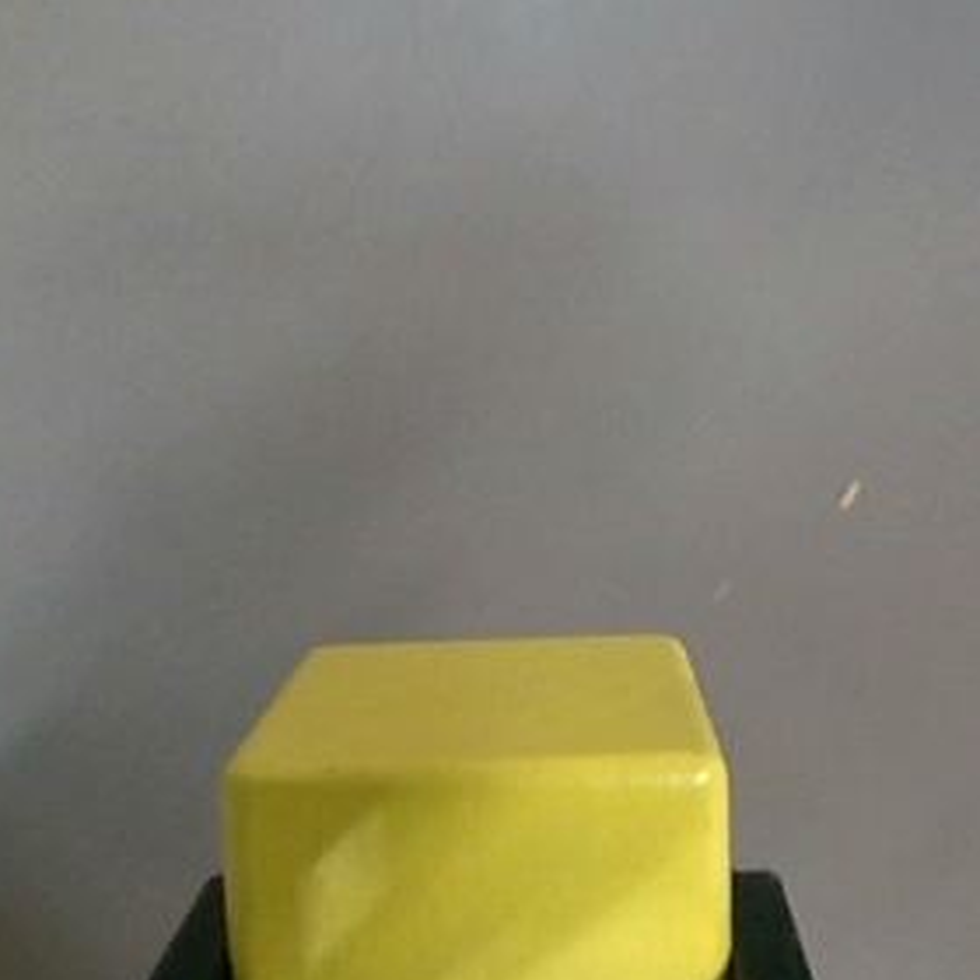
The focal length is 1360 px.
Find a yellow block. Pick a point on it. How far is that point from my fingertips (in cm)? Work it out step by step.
Where the fingertips would meet: pixel (493, 936), depth ≈ 16.4 cm
Yellow block: pixel (477, 831), depth ≈ 13.7 cm
Ahead = object depth - fingertip depth = 13.7 - 16.4 = -2.7 cm
Right of the fingertips ≈ 0.0 cm
Down from the fingertips ≈ -2.0 cm
Distance = √(ahead² + right² + down²) = √((-2.7)² + 0.0² + (-2.0)²) = 3.4 cm
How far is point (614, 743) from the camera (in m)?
0.143
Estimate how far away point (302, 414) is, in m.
0.358
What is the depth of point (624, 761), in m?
0.138
